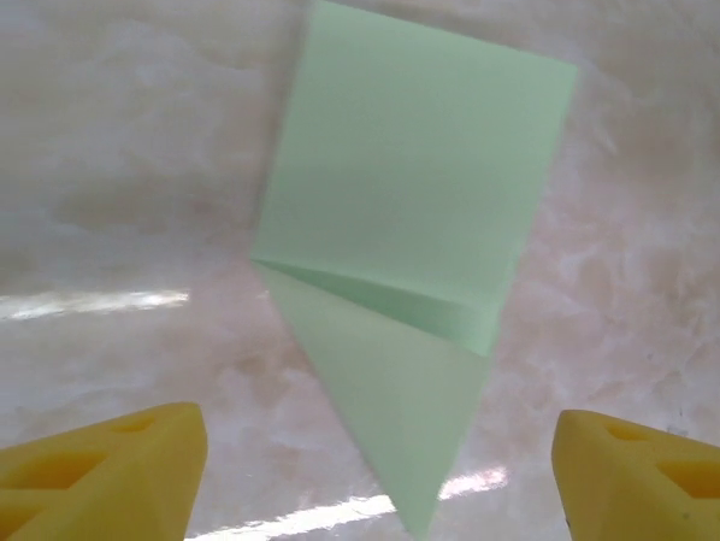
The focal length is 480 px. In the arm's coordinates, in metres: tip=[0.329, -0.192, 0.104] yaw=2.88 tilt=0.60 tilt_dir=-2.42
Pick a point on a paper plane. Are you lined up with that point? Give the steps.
Paper plane: at (409, 168)
Going straight down, the gripper lands at: (294, 353)
Error right in the picture ≈ 0.043 m
Error up in the picture ≈ 0.073 m
Picture right, in the arm's axes = (cos(yaw), sin(yaw)) = (cos(2.88), sin(2.88)) = (-0.966, 0.259)
Picture up, in the arm's axes = (-sin(yaw), cos(yaw)) = (-0.259, -0.966)
Move = error right × picture right + error up × picture up = 0.043 × (-0.966, 0.259) + 0.073 × (-0.259, -0.966) = (-0.060, -0.059) m
Goal = tip + move = (0.329, -0.192) + (-0.060, -0.059) = (0.269, -0.251) m
Length of the move = √((-0.060)² + (-0.059)²) = 0.084 m
Lined up (within 0.02 m)? 0.084 ≥ 0.02, so no
